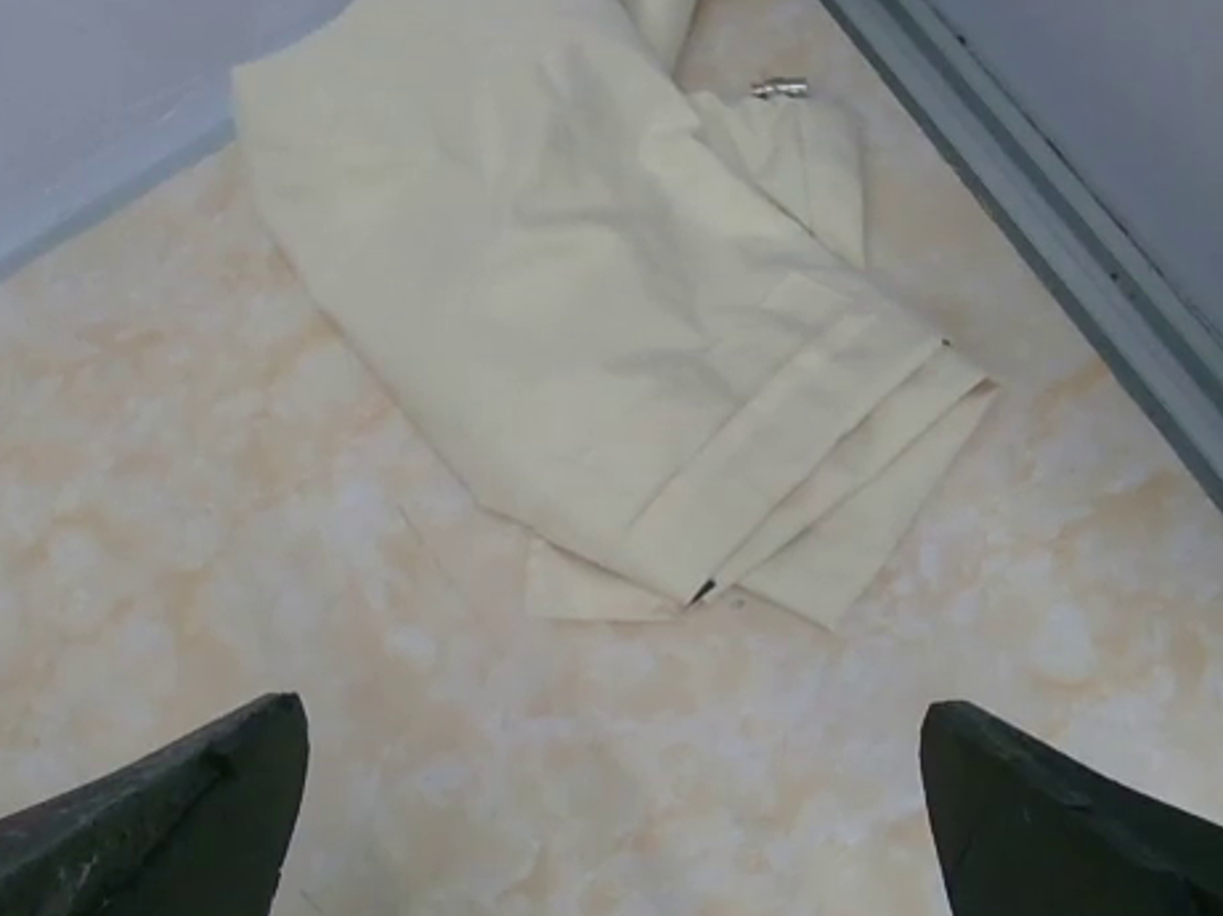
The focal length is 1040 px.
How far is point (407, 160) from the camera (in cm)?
43.3
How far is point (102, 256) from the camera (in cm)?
52.2
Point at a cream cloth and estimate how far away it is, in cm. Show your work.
Pixel: (561, 245)
Endpoints: (422, 426), (845, 127)
Apparent span = sqrt((845 - 422)**2 + (426 - 127)**2) = 518 px
Physical span ~ 21.9 cm
Depth = focal length * physical span / apparent span = 1040 * 21.9 / 518 = 44.0 cm
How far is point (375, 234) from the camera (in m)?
0.439
